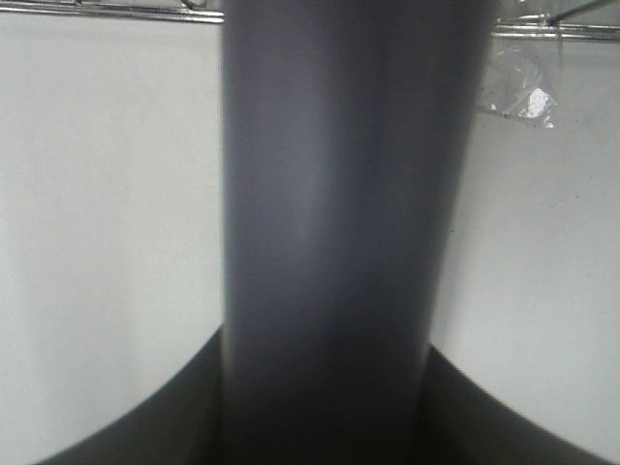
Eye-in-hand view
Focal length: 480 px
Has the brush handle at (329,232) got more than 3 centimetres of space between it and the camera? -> yep
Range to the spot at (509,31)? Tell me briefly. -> Around 15.6 centimetres.
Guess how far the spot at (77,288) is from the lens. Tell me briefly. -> Somewhere near 20.7 centimetres.
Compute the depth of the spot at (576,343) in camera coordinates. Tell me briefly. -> 18.6 centimetres or so.
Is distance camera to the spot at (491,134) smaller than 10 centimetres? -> nope
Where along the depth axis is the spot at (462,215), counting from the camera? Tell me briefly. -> 17.6 centimetres from the camera.
